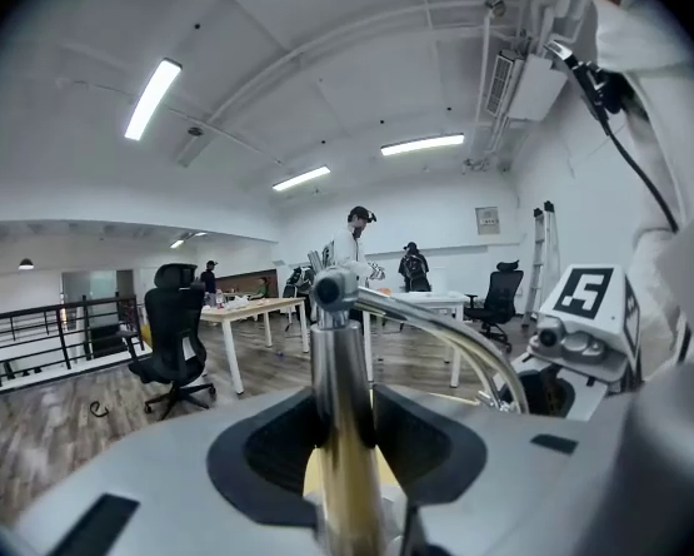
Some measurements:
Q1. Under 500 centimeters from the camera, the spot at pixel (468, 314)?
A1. yes

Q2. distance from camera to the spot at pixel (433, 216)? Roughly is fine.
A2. 368 centimeters

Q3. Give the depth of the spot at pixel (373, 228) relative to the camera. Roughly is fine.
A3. 422 centimeters

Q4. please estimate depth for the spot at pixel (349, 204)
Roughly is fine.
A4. 441 centimeters

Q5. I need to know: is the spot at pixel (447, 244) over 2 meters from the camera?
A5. yes

